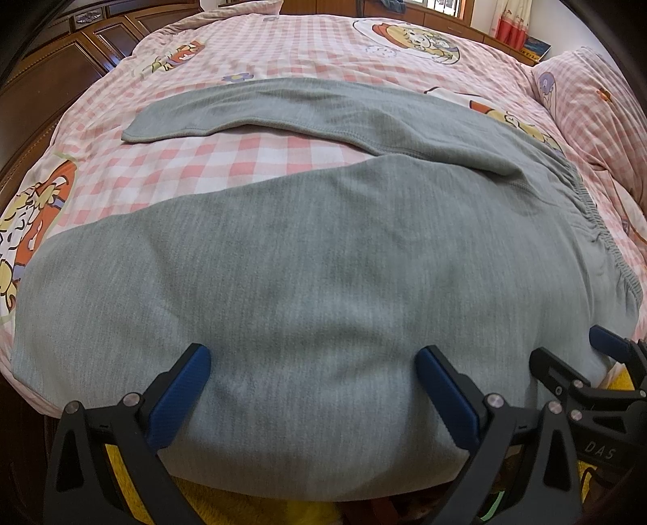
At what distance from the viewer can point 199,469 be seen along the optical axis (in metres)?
0.072

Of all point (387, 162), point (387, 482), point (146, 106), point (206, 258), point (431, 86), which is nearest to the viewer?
point (387, 482)

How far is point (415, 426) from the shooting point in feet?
0.271

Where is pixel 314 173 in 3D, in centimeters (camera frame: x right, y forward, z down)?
(0.1, 13.0, -5.7)

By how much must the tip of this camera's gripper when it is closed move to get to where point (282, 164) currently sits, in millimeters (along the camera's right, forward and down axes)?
(-20, 20, -109)

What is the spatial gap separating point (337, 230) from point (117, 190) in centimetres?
18.2

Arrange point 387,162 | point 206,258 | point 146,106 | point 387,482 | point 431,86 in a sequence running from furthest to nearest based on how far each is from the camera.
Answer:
point 431,86 → point 146,106 → point 387,162 → point 206,258 → point 387,482

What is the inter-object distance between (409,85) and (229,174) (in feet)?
1.050

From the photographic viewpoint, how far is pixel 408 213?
0.393ft

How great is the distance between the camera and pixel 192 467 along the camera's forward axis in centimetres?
7.1

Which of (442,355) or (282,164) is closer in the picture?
(442,355)

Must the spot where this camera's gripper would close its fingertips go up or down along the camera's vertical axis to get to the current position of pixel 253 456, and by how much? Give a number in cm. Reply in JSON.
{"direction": "down", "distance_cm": 3.5}

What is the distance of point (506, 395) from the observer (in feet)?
0.280

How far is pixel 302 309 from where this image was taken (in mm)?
99

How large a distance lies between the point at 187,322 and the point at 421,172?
0.506 feet

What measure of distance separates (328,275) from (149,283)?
0.087m

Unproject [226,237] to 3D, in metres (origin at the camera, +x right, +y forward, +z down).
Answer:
(-0.041, 0.113, -0.018)

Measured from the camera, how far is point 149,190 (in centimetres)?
14.4

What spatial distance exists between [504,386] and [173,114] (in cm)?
39.2

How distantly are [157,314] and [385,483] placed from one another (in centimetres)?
12.6

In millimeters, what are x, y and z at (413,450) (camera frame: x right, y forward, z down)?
(42, 78, 73)

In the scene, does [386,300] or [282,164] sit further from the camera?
[282,164]

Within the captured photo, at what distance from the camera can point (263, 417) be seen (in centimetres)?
8.1

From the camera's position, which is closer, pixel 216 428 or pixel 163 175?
pixel 216 428

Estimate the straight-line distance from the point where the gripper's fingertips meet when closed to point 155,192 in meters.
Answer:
0.145

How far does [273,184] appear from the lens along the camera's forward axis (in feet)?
0.417

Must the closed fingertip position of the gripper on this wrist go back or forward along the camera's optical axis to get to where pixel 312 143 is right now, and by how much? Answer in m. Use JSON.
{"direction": "forward", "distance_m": 0.034}
